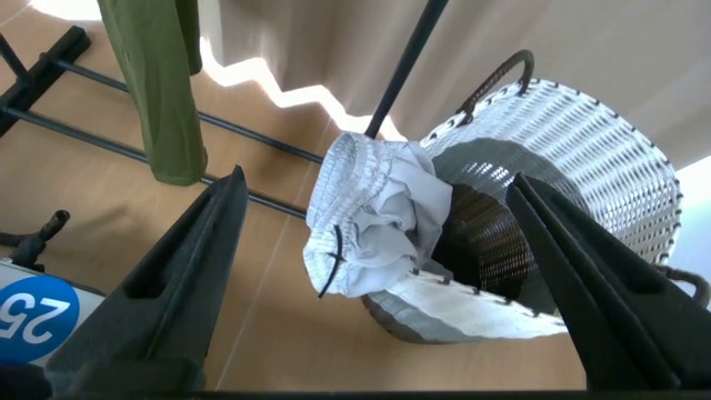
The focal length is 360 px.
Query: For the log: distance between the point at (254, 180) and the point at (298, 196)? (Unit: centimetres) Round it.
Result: 9
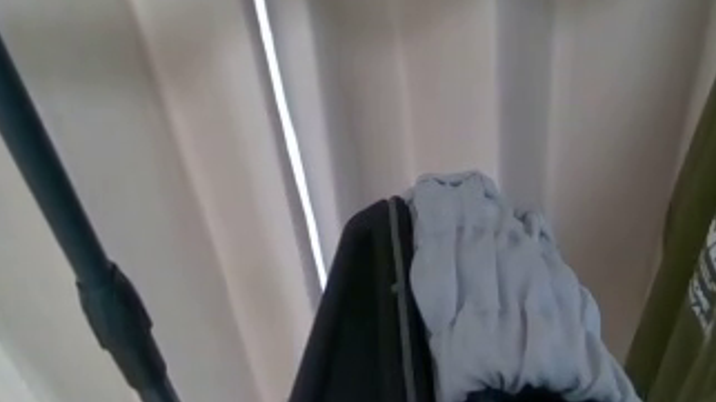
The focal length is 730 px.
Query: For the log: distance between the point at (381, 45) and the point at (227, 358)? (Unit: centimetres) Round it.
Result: 45
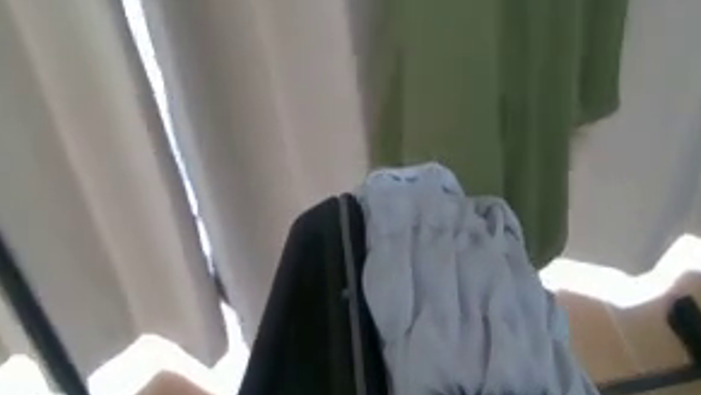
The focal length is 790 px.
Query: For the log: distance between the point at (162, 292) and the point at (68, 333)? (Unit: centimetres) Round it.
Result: 13
